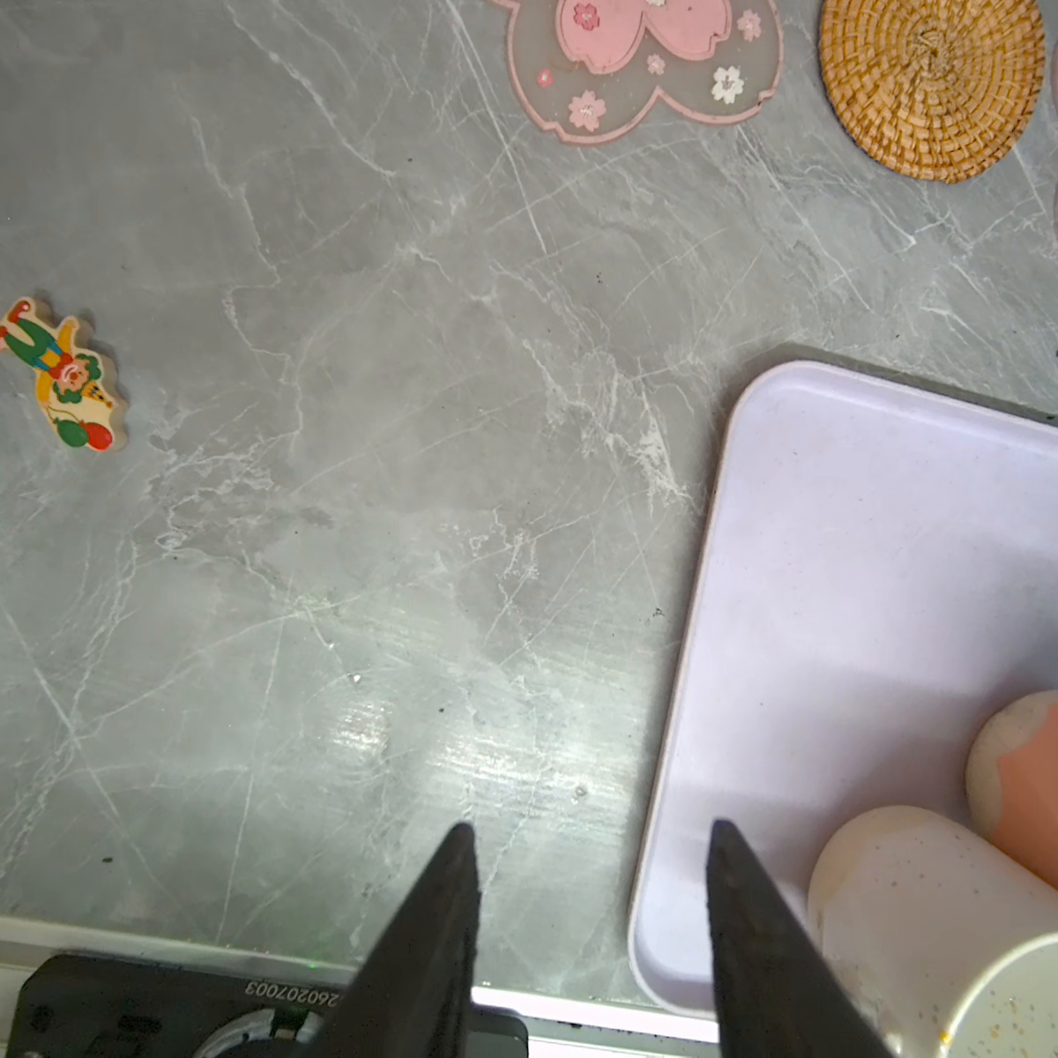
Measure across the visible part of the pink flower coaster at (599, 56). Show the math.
Real size ≈ 11.7 cm
Opposite edges: (510, 72), (779, 72)
Apparent size = 779 − 510 = 269 px
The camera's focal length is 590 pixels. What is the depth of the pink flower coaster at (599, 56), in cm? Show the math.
Distance = focal length × real size ÷ apparent size = 590 × 11.7 ÷ 269 = 25.7 cm
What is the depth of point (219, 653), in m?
0.238
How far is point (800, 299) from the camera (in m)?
0.266
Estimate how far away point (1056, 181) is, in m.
0.280
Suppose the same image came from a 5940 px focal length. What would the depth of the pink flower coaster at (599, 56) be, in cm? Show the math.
Distance = focal length × real size ÷ apparent size = 5940 × 11.7 ÷ 269 = 258.4 cm
